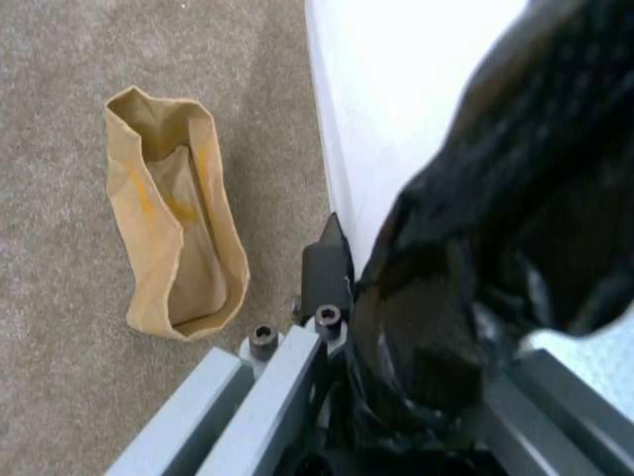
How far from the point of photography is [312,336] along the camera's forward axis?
0.09 metres

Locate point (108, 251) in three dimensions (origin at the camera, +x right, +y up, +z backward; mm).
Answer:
(-196, -10, -302)

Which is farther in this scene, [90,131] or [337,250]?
[90,131]

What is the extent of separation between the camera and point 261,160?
37.7 centimetres

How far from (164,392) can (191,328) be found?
6.4 centimetres

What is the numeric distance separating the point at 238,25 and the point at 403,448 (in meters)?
0.43

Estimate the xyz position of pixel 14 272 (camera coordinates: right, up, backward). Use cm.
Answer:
(-26.0, -2.2, -27.4)

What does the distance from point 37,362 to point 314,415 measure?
0.30 metres

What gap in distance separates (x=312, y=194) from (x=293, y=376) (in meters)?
0.32

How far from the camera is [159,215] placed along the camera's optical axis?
282 mm

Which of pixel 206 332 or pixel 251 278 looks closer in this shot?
pixel 206 332

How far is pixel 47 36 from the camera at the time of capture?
0.33 m

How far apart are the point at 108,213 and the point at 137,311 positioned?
3.42 inches

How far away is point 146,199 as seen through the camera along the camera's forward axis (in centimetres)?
28.8

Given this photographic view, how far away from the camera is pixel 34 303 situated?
0.27 metres

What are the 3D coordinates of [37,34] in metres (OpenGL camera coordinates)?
(-0.286, 0.156, -0.327)

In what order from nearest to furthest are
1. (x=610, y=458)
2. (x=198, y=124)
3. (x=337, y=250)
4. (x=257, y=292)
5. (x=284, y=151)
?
(x=610, y=458) → (x=337, y=250) → (x=198, y=124) → (x=257, y=292) → (x=284, y=151)

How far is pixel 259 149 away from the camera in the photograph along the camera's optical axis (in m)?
0.38

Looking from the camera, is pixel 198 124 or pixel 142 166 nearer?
pixel 142 166

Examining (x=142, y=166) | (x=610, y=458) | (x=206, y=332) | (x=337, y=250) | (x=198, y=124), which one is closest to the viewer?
(x=610, y=458)

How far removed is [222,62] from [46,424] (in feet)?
1.06

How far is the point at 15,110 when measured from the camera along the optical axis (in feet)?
1.00

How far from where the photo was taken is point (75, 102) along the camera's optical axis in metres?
0.32
